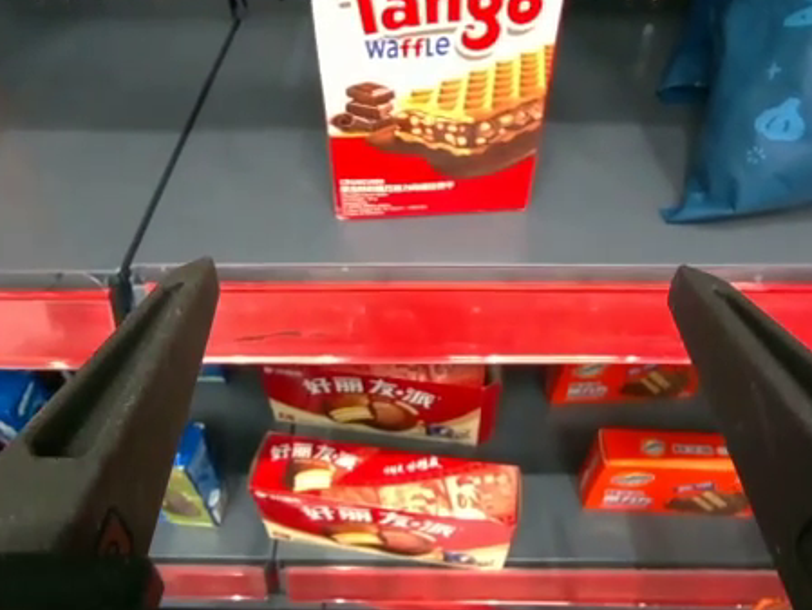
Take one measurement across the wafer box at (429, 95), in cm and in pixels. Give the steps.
Real size: about 10.1 cm
Opposite edges: (324, 95), (547, 95)
Apparent size = 547 - 324 = 223 px
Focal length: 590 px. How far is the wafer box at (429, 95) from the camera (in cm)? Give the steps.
Distance from the camera = focal length * real size / apparent size = 590 * 10.1 / 223 = 26.7 cm
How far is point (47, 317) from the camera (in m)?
0.292
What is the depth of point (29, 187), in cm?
33.5
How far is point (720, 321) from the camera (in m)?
0.101
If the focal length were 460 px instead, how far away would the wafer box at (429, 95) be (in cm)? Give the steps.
Distance from the camera = focal length * real size / apparent size = 460 * 10.1 / 223 = 20.8 cm
